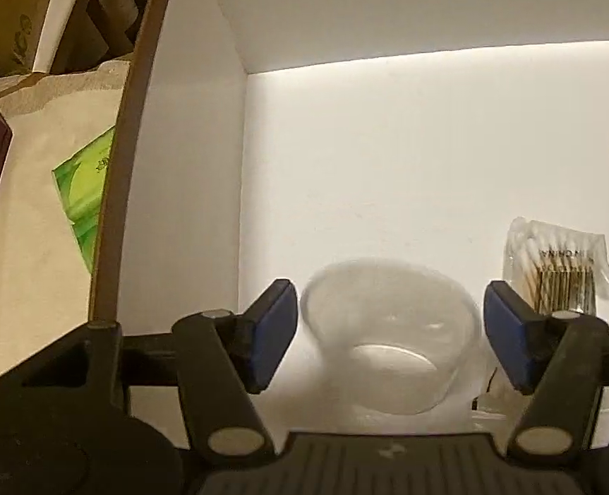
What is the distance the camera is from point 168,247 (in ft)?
0.56

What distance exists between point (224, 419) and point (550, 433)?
0.04 meters

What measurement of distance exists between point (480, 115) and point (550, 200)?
58mm

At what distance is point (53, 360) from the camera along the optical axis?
0.289 feet

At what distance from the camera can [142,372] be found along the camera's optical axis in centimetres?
9.9

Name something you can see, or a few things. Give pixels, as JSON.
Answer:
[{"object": "clear plastic cup", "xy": [390, 344]}]

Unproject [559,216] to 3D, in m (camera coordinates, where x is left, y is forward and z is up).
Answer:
(-0.119, 0.226, 0.012)

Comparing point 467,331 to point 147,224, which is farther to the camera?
point 467,331

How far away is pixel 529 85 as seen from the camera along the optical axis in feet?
0.83

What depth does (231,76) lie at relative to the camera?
258mm

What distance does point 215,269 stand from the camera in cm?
21.5

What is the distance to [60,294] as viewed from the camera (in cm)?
57.3

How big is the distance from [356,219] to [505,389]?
10.4 cm

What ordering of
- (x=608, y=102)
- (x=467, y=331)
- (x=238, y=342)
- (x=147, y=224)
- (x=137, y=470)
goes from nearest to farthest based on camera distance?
(x=137, y=470) < (x=238, y=342) < (x=147, y=224) < (x=467, y=331) < (x=608, y=102)

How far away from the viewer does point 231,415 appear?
74 mm

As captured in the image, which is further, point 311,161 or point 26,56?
point 26,56

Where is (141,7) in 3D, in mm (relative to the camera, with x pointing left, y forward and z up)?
(501, 1376, 673)

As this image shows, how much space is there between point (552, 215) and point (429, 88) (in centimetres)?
9.4
